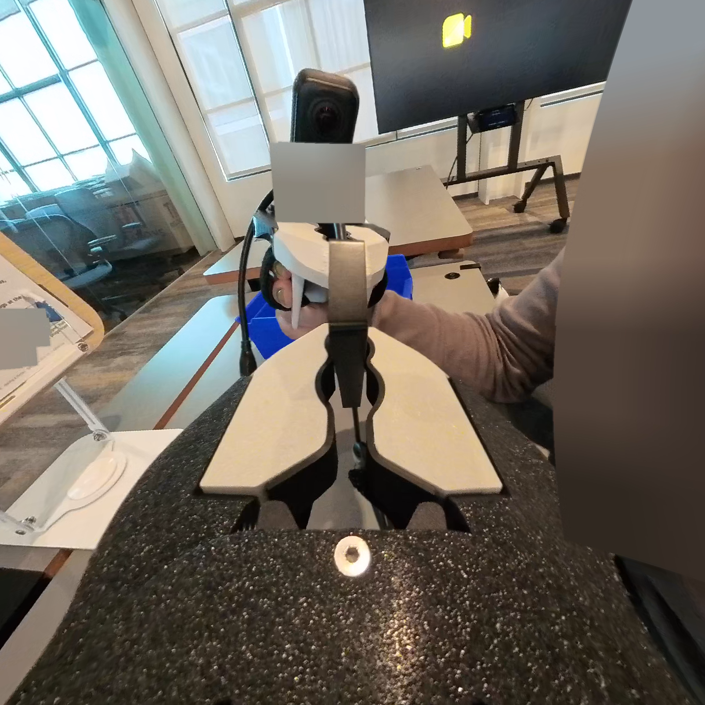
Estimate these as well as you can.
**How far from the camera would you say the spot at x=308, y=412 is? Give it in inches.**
Estimated at 3.2 in.

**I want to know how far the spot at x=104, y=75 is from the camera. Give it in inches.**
Roughly 128.8 in.

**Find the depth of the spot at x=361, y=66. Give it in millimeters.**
3133 mm from the camera.

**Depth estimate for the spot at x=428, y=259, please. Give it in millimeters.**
About 804 mm.

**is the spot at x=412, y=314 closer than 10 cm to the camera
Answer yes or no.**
no

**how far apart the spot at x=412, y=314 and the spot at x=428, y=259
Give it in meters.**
About 0.541 m.

